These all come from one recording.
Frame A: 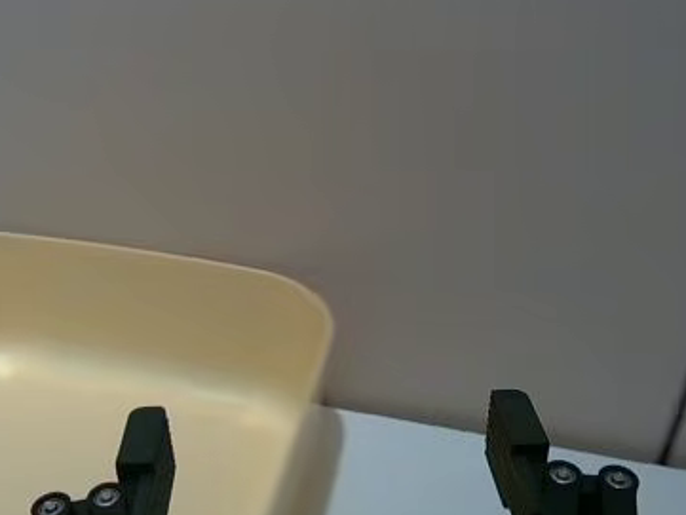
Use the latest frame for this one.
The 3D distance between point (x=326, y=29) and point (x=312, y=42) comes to 0.9cm.
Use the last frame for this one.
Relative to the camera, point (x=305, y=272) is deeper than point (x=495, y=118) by 5.7cm.
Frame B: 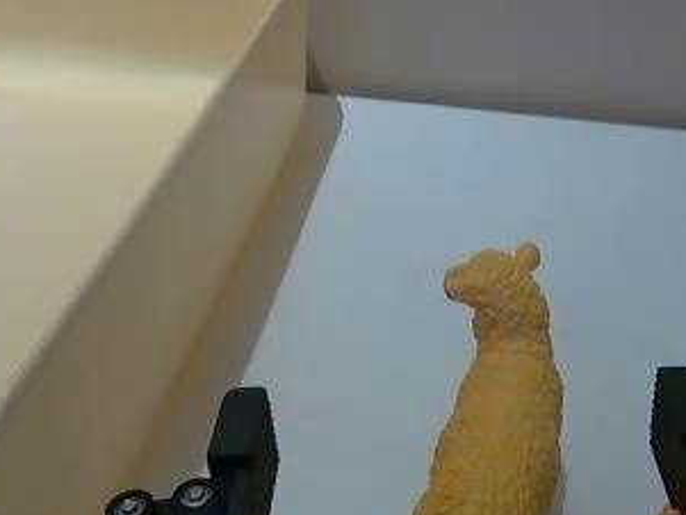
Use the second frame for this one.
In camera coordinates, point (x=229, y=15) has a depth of 39.6cm.
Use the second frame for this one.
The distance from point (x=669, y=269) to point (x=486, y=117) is 11.6cm.
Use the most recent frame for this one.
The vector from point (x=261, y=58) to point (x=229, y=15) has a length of 11.3cm.
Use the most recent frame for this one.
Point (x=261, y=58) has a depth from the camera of 29.3cm.
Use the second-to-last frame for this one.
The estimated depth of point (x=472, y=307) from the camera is 39.1cm.
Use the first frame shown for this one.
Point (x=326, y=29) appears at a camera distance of 33.7cm.
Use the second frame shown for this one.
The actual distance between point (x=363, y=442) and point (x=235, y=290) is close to 7.8cm.
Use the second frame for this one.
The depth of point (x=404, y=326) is 30.2cm.
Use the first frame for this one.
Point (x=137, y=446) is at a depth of 16.2cm.
